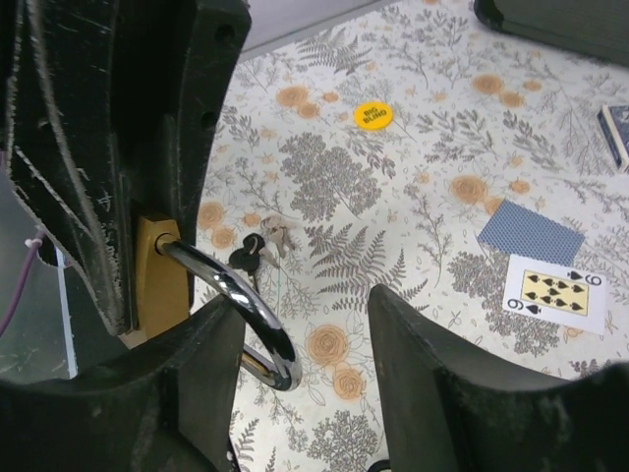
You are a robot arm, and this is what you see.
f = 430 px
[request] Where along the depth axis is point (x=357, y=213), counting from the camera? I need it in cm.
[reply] 48.3 cm
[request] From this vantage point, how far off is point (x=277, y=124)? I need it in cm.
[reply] 57.7 cm
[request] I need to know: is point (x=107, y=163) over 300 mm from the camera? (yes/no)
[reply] no
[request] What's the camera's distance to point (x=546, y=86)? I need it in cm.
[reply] 55.5 cm
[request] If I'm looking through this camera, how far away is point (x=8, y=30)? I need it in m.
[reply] 0.136 m
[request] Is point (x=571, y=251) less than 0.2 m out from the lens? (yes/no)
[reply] no
